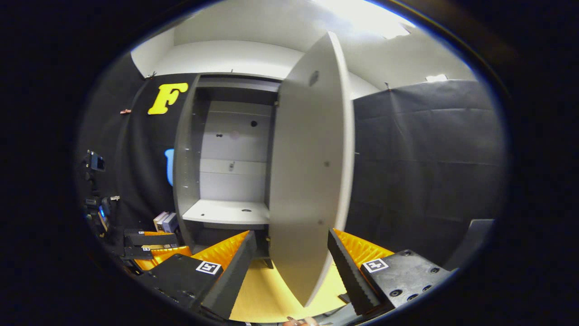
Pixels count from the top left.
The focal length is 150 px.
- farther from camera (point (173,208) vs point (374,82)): Point (374,82)
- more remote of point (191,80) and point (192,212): Point (191,80)
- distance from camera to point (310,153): 9.9 inches
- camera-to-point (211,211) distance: 19.4 inches
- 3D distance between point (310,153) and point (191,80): 43.0 inches
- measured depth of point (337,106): 7.3 inches
